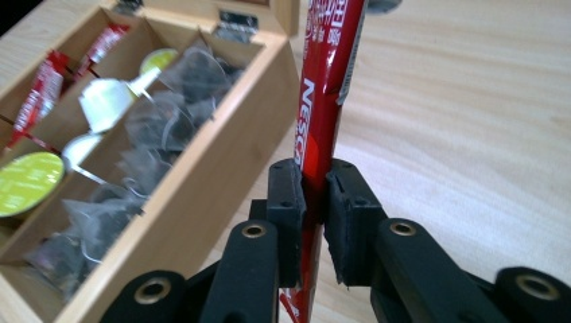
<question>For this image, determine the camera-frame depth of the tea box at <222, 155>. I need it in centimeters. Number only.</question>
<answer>19.3</answer>
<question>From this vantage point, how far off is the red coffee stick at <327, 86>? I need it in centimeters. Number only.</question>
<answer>8.0</answer>
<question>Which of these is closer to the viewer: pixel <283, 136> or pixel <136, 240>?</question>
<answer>pixel <136, 240></answer>
